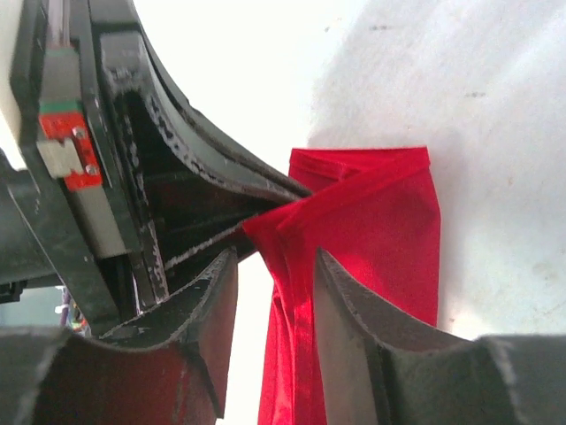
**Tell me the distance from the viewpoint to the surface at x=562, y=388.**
Around 31 mm

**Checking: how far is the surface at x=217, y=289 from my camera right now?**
Around 100 mm

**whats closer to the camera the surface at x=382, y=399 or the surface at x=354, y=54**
The surface at x=382, y=399

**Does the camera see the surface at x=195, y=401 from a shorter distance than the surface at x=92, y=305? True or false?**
True

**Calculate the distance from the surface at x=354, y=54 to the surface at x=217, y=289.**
Around 147 mm

